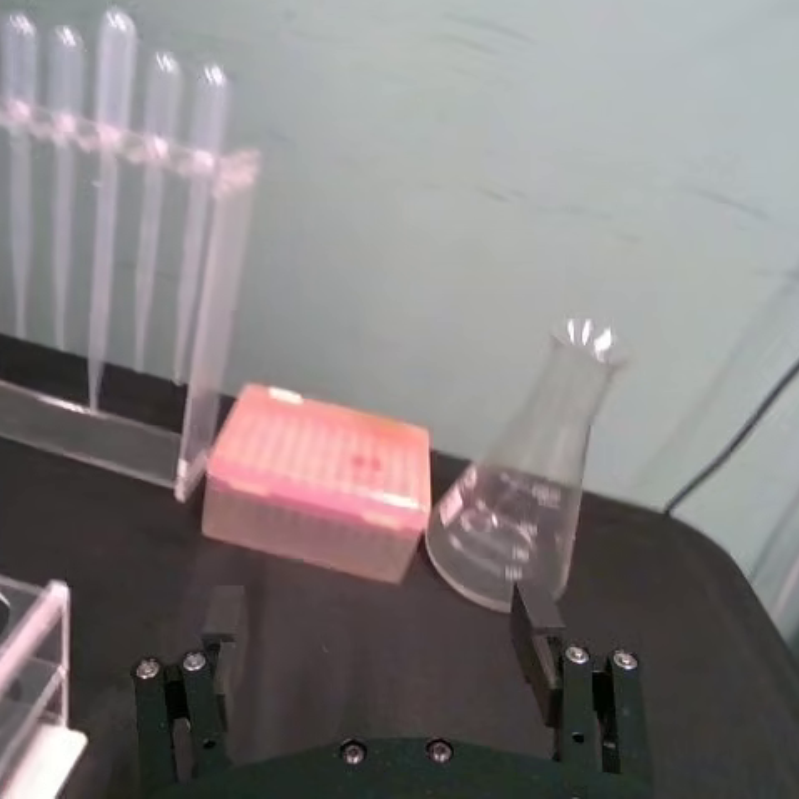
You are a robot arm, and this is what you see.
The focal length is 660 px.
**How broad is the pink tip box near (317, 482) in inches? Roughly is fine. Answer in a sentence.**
A gripper closing on the pink tip box near (317, 482) needs an opening of about 4 in.

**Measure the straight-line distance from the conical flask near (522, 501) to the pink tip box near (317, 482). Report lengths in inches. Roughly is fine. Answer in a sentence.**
The real-world distance between the conical flask near (522, 501) and the pink tip box near (317, 482) is approximately 4 in.

